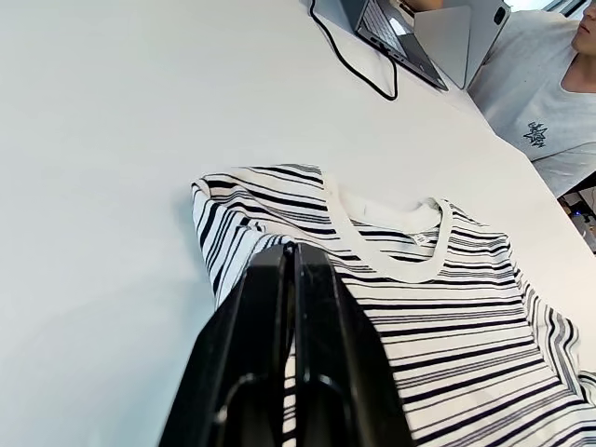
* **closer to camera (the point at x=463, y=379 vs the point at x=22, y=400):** the point at x=22, y=400
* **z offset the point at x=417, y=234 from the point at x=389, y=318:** 0.063 m
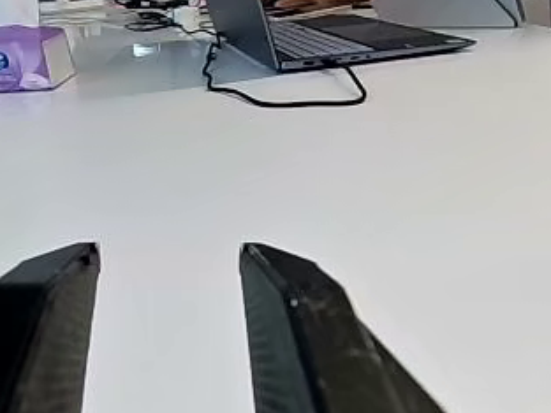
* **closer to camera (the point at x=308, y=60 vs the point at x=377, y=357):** the point at x=377, y=357
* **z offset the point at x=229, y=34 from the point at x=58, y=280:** 0.688 m
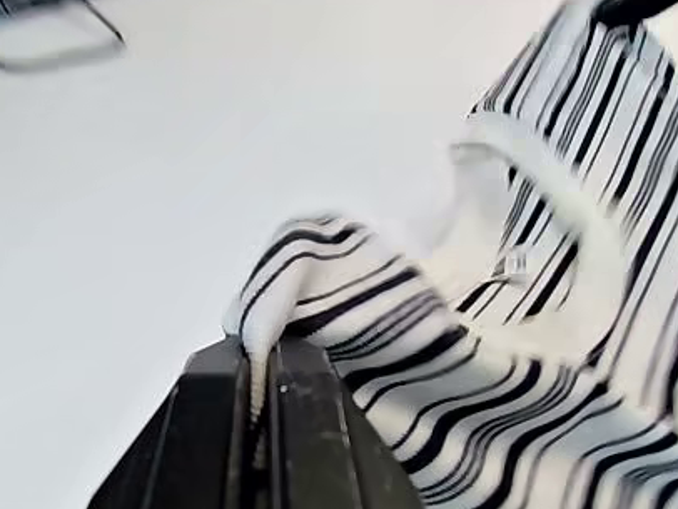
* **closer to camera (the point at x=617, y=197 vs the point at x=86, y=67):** the point at x=617, y=197
